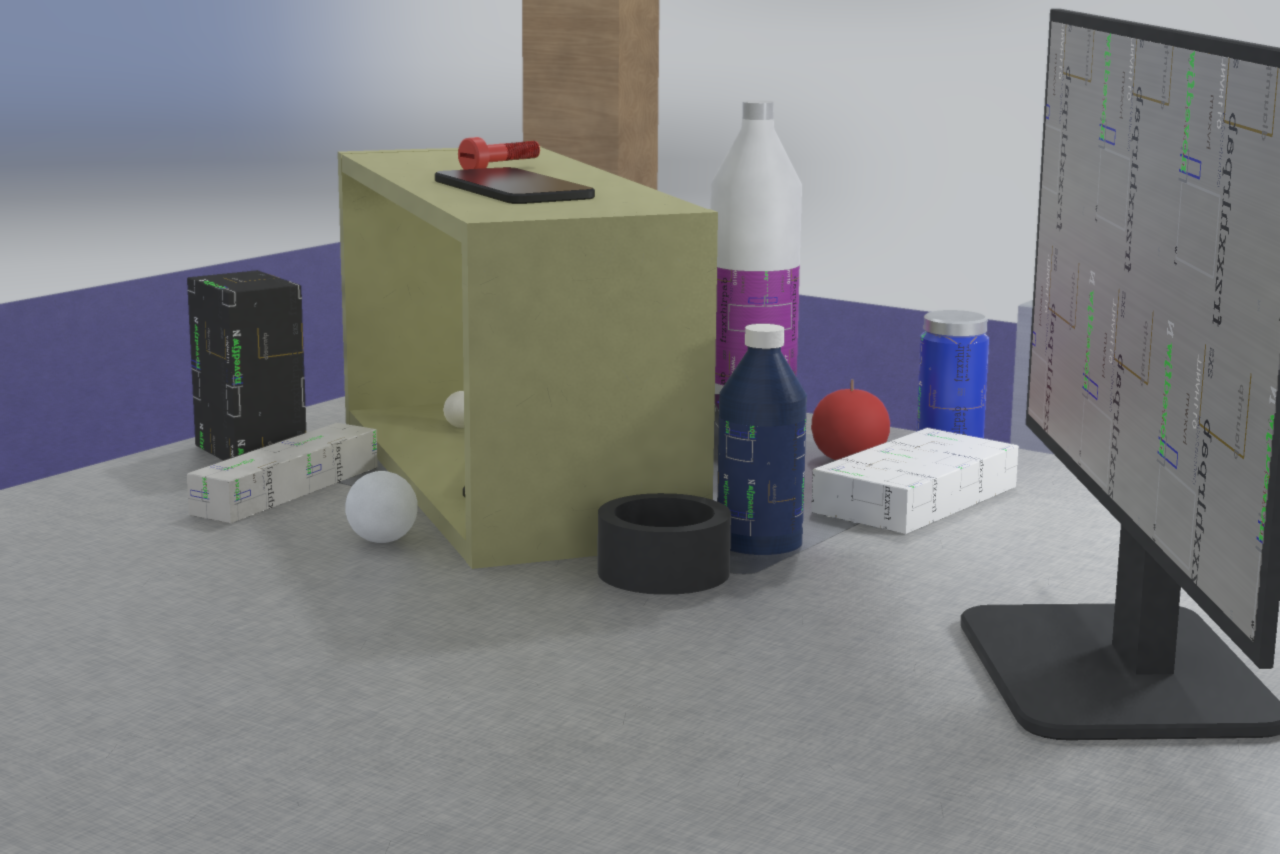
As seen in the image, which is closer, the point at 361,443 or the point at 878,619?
the point at 878,619

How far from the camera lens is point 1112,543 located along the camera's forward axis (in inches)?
61.99

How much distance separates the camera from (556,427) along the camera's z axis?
1.494 m

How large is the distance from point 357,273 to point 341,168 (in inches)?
3.98

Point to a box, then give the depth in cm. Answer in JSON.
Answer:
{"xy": [281, 472], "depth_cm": 165.1}

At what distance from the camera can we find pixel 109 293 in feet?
22.467

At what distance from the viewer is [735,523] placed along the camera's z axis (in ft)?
5.043

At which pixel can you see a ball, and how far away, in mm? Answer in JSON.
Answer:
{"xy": [381, 507], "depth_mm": 1529}

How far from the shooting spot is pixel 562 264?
4.803 ft

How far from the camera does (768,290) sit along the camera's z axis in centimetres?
188.4

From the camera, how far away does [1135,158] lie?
4.059 ft

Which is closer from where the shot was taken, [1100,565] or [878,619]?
[878,619]

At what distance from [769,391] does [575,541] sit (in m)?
0.189

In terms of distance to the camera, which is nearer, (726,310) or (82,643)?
(82,643)

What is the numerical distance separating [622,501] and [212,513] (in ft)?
1.155

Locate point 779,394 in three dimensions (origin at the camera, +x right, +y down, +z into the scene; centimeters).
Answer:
(10.7, -2.5, 151.0)

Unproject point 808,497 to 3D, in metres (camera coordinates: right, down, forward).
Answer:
(0.145, 0.060, 1.690)

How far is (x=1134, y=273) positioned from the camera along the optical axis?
124.0 centimetres

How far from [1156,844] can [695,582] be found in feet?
1.531
